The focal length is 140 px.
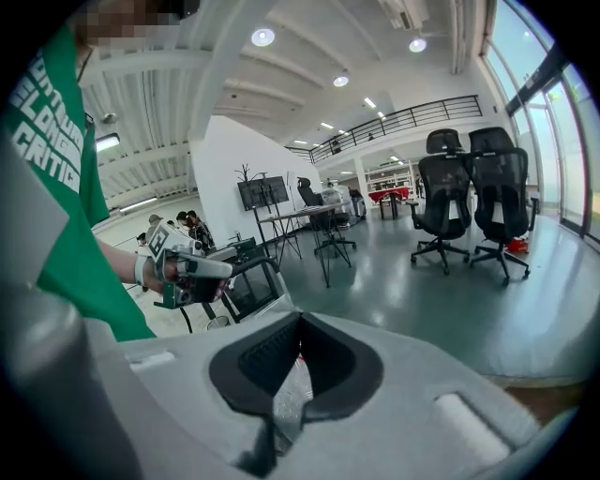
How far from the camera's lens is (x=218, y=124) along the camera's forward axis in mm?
2467

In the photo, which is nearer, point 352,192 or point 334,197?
point 334,197

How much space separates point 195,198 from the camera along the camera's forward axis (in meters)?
4.36

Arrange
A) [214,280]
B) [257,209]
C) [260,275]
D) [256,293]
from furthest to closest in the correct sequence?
[257,209], [260,275], [256,293], [214,280]

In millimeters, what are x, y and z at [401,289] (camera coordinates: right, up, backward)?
(825, -389, -996)

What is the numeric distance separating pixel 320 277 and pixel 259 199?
2505 mm

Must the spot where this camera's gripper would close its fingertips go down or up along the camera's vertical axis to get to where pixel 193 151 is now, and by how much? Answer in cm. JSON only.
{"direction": "up", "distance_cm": 151.5}

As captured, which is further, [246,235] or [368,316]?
[246,235]

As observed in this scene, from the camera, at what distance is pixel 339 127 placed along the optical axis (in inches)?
216.84

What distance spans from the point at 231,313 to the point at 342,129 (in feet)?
25.70

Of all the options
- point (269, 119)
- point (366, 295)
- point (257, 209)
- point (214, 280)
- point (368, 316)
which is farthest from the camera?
point (269, 119)

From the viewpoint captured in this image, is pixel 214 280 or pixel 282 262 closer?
pixel 214 280

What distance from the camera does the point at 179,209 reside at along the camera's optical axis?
400.9cm

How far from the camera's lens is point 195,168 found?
70.20 inches

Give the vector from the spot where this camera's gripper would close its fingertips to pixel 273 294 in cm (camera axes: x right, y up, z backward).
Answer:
(-27.5, -46.8, -122.9)

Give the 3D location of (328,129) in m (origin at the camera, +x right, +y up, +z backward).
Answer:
(1.308, 5.503, -5.789)

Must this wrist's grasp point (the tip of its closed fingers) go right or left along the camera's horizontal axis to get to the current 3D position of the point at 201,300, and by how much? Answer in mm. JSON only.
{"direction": "left", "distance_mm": 180}

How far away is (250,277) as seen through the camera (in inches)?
74.96

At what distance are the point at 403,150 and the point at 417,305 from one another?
20.751 feet

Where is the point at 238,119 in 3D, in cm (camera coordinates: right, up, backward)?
(-288.5, 560.4, -492.9)

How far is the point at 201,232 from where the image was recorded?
225.5cm

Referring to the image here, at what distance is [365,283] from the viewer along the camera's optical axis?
1.22m

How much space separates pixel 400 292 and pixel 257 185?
338.4 cm

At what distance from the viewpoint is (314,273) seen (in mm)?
1666

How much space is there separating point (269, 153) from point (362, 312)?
4165mm

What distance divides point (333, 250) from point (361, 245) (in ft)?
1.48

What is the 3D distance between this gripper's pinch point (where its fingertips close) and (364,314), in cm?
101.6
